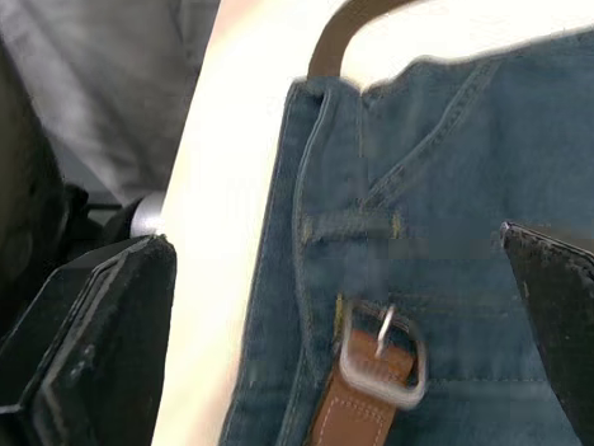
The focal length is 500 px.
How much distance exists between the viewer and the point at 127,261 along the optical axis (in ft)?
0.257

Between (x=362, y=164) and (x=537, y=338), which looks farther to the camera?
(x=362, y=164)

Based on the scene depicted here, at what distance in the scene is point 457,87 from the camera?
0.313 m

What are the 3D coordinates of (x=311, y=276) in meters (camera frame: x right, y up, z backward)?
(0.007, -0.026, -0.248)

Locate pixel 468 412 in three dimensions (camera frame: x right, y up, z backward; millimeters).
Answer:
(74, -81, -218)

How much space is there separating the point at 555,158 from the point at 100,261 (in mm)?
282

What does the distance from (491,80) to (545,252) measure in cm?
26.2

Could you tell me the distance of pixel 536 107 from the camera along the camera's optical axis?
306 millimetres

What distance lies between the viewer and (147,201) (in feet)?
1.187

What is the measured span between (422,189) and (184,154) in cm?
17.6

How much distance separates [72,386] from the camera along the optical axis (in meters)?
0.059

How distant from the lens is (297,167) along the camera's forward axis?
0.270m

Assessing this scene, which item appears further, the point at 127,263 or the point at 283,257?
the point at 283,257

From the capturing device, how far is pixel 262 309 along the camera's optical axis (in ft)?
0.769

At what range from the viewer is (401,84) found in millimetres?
312

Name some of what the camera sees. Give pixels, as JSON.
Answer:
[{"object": "buckle", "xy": [382, 353]}]

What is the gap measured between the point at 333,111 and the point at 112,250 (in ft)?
0.757
